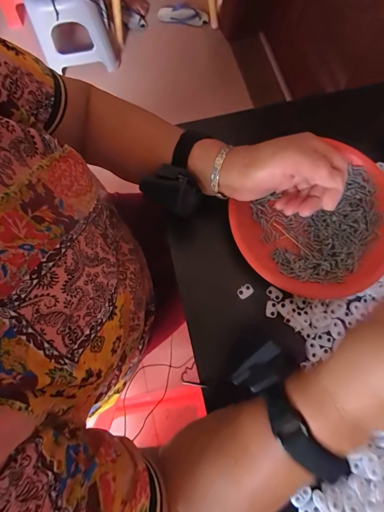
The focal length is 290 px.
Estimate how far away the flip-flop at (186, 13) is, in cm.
139.9
